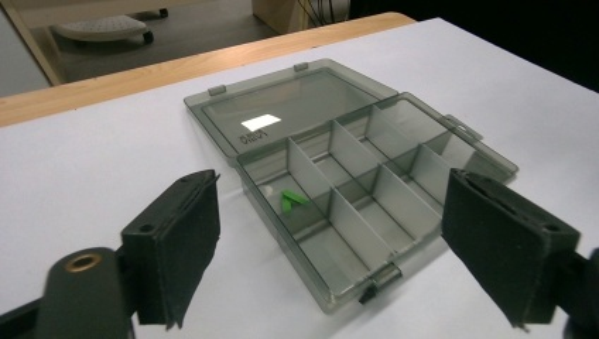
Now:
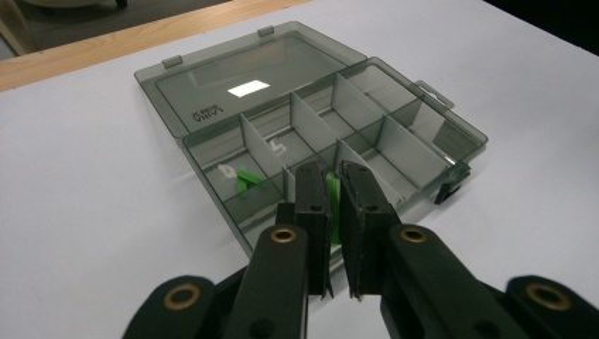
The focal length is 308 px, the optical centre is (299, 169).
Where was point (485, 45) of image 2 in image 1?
[502, 86]
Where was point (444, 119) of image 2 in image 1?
[474, 150]
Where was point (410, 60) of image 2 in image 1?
[434, 96]
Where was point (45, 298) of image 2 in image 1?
hidden
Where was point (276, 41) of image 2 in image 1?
[309, 76]
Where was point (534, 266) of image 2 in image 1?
hidden
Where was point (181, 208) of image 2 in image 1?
[229, 223]
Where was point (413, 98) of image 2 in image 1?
[443, 130]
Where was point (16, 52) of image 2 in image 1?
[49, 80]
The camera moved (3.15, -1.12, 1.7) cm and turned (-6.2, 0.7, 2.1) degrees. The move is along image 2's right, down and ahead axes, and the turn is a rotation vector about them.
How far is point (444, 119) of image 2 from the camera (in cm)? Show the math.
In image 1: (474, 150)
Lens distortion: small
With the camera's turn undone = (474, 150) rotated by (6.2, -0.7, -2.1) degrees = (470, 110)
Disparity in x = 470 - 444 = 26 px
Pixels from centre = 470 - 299 = 171 px
Depth = (focal length * move right - pixels from centre * move ahead) / disparity = (308 * 3.15 - 171 * 1.7) / 26 = (970.2 - 290.7) / 26 = 679.5 / 26 = 26.1 cm
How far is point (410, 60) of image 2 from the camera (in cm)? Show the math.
In image 1: (434, 96)
Lens distortion: small
With the camera's turn undone = (434, 96) rotated by (6.2, -0.7, -2.1) degrees = (430, 55)
Disparity in x = 430 - 410 = 20 px
Pixels from centre = 430 - 299 = 131 px
Depth = (focal length * move right - pixels from centre * move ahead) / disparity = (308 * 3.15 - 131 * 1.7) / 20 = (970.2 - 222.7) / 20 = 747.5 / 20 = 37.4 cm
